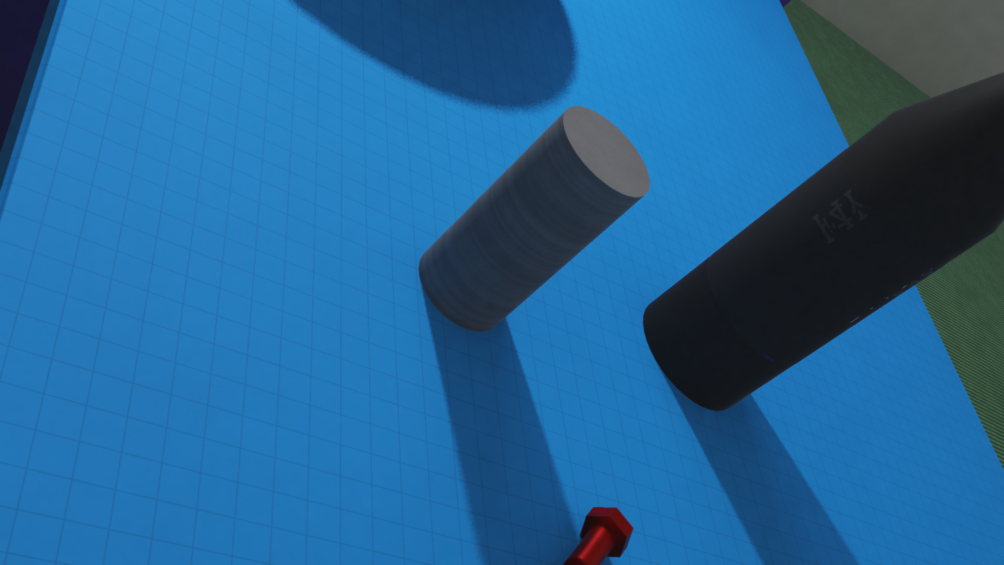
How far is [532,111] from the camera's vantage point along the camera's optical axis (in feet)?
1.682

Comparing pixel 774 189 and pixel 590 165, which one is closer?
pixel 590 165

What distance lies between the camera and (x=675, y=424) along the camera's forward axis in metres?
0.430

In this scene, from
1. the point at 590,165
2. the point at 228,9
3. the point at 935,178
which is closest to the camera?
the point at 590,165

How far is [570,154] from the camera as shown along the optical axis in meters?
0.329

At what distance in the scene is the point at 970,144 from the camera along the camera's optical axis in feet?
1.201

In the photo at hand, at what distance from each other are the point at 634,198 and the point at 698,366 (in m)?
0.127

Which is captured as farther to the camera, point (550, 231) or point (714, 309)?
point (714, 309)

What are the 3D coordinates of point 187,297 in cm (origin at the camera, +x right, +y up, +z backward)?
(-9.4, -0.4, -30.3)

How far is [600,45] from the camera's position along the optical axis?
2.032 ft

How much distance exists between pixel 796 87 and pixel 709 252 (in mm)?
345

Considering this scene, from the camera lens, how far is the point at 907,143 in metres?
0.376

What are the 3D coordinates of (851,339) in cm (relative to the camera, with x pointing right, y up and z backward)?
(20.7, -3.4, -60.3)

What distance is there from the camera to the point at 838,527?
46.7cm

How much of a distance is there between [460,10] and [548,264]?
221 millimetres

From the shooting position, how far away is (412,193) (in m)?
0.406

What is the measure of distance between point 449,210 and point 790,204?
0.139 meters

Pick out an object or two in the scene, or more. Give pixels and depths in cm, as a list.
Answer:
- cylinder (533,220): 34.2 cm
